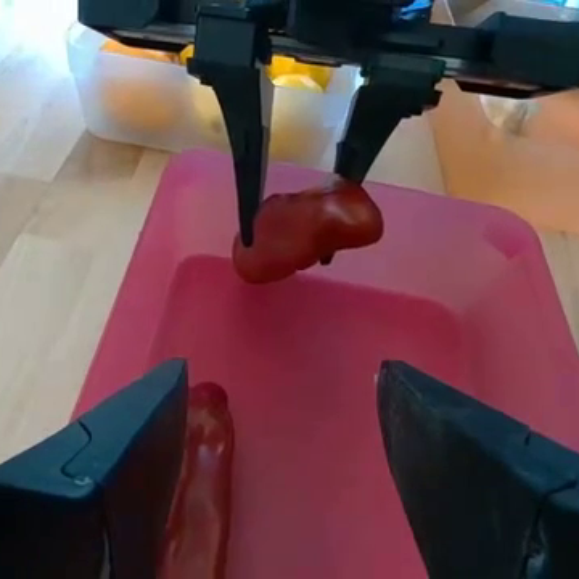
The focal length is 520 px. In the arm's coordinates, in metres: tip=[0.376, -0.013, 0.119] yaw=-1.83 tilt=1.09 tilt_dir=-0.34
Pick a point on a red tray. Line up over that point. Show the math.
Red tray: pixel (436, 299)
Spot straight below the gripper: (215, 537)
Error right in the picture ≈ 0.132 m
Error up in the picture ≈ 0.145 m
Picture right, in the arm's axes = (cos(yaw), sin(yaw)) = (cos(-1.83), sin(-1.83)) = (-0.256, -0.967)
Picture up, in the arm's axes = (-sin(yaw), cos(yaw)) = (0.967, -0.256)
Move = error right × picture right + error up × picture up = 0.132 × (-0.256, -0.967) + 0.145 × (0.967, -0.256) = (0.106, -0.165) m
Goal = tip + move = (0.376, -0.013) + (0.106, -0.165) = (0.482, -0.178) m
Distance to move = √(0.106² + (-0.165)²) = 0.196 m
Lined up before the move (within 0.02 m)? 0.196 ≥ 0.02, so no
